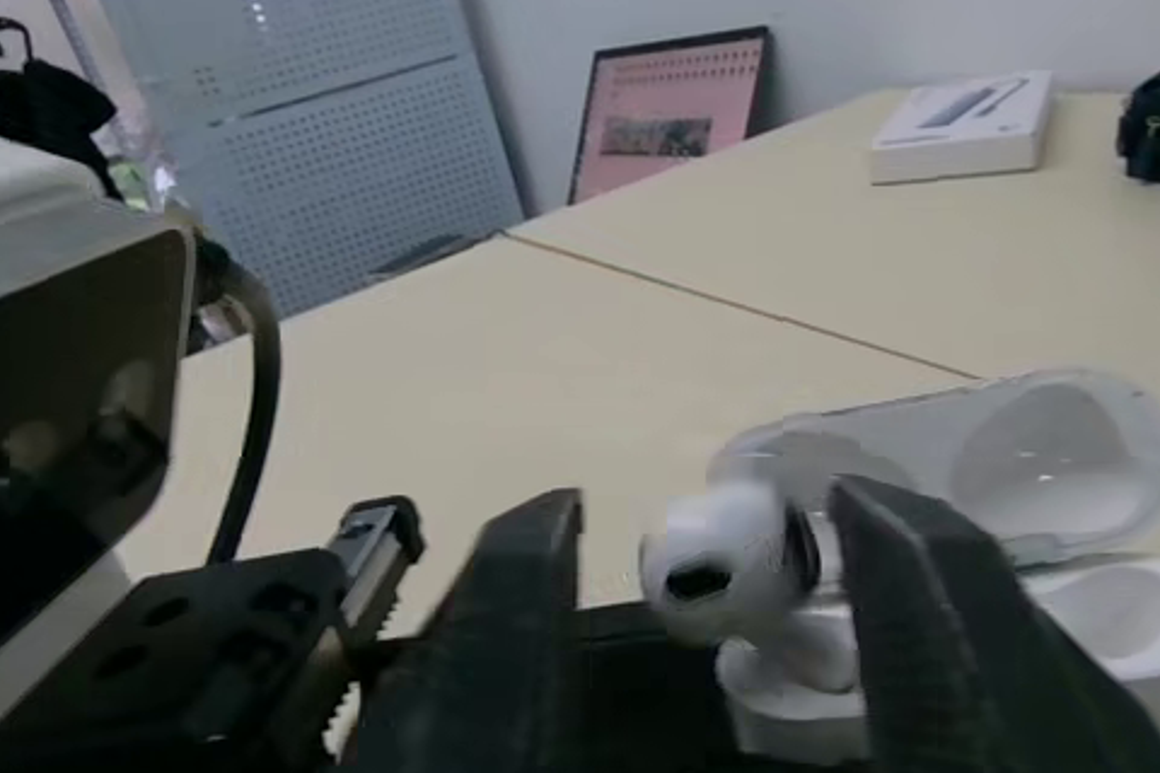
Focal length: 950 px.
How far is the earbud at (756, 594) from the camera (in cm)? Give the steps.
Real size ≈ 1.8 cm
Edge pixels: (665, 625), (818, 574)
Size in pixels = sqrt((818 - 665)^2 + (625 - 574)^2) = 161 px
Distance from the camera = focal length * real size / size in pixels = 950 * 1.8 / 161 = 10.6 cm
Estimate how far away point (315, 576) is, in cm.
11.9
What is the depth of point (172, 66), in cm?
119.2
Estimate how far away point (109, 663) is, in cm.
10.5
